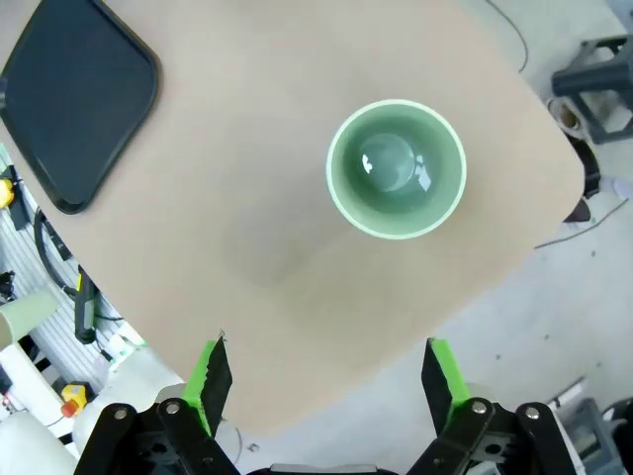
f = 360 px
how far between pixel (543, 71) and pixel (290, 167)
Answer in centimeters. 117.4 centimeters
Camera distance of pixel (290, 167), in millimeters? I'd estimate 383 millimeters.
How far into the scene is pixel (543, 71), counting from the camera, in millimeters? It's 999 millimeters away.
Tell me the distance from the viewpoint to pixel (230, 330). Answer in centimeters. 45.0 centimeters or so.
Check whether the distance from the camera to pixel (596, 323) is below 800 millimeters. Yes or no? no
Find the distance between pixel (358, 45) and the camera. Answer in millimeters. Roughly 336 millimeters from the viewpoint.
